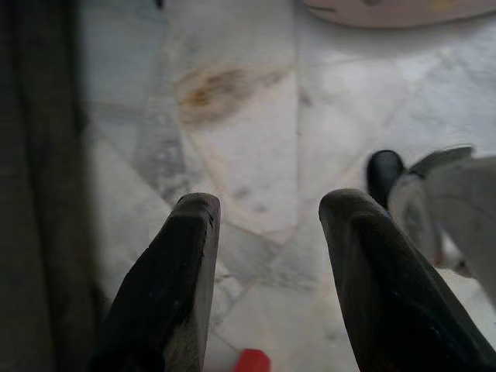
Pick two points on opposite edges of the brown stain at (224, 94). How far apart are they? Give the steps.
Actual size ≈ 18.8 cm
Edge pixels: (179, 102), (269, 87)
Size in the image = √((269 - 179)² + (102 - 87)²) = 91 px
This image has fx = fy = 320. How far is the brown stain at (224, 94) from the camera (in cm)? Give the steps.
Distance from the camera = focal length · actual size / size in the image = 320 · 18.8 / 91 = 66.1 cm
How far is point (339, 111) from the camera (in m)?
0.58
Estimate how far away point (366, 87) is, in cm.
57.0
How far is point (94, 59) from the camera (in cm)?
70.8
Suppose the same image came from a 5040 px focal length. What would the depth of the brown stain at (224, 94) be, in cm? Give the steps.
Distance from the camera = focal length · actual size / size in the image = 5040 · 18.8 / 91 = 1041.2 cm
